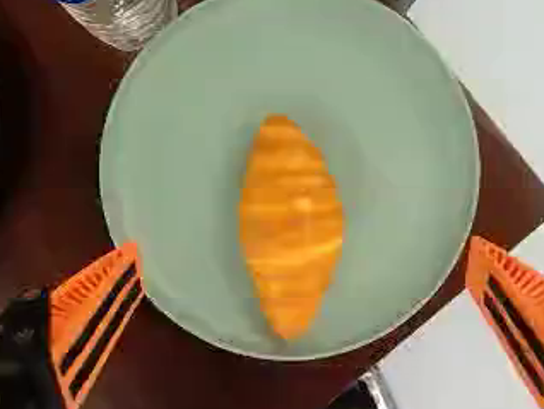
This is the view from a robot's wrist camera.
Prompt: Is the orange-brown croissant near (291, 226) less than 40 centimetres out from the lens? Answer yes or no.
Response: Yes

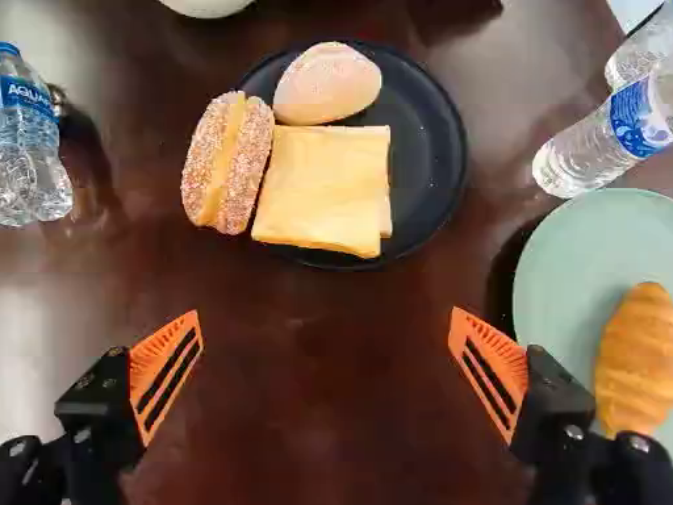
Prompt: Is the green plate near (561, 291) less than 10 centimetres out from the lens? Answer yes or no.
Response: No

